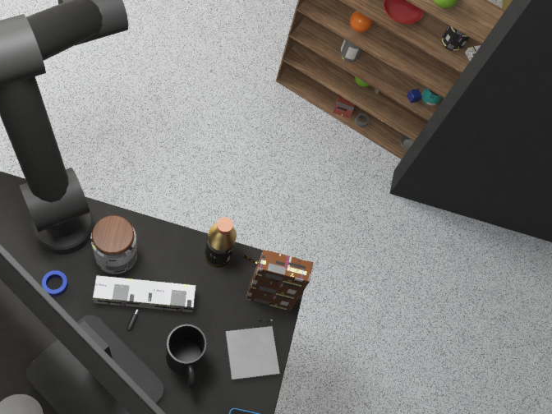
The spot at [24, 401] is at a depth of 115 cm.
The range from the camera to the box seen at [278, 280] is 117 cm.
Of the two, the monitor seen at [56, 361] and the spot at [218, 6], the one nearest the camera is the monitor seen at [56, 361].
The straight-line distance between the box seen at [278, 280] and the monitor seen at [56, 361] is 44 cm.
